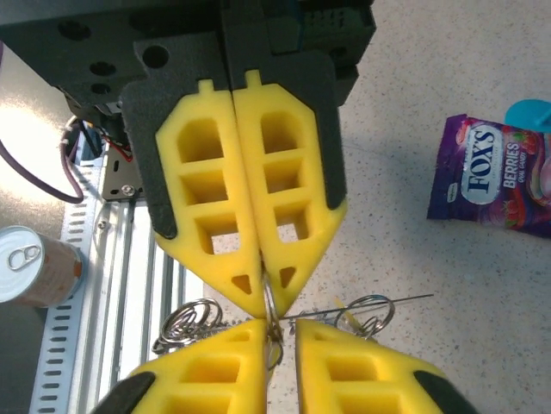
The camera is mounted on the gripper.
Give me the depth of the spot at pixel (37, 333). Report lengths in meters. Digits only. 0.36
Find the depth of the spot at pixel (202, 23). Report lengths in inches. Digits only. 3
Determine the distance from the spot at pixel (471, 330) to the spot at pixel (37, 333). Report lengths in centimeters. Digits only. 45
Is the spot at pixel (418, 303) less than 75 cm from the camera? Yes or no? Yes
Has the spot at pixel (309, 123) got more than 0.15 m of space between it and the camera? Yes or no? No
